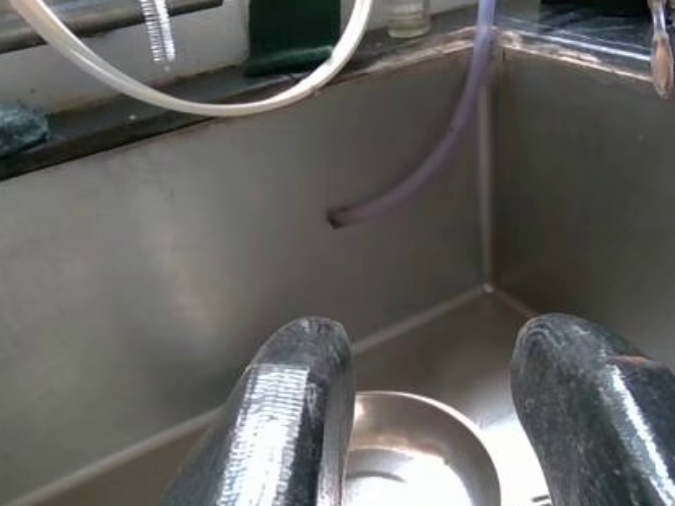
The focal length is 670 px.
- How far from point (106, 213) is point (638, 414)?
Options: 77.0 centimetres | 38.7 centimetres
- 38.7 centimetres
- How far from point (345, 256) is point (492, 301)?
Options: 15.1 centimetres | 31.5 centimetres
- 15.1 centimetres
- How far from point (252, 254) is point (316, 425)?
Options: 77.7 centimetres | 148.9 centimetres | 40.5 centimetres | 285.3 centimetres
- 40.5 centimetres
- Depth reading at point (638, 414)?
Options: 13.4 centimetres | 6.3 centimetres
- 6.3 centimetres
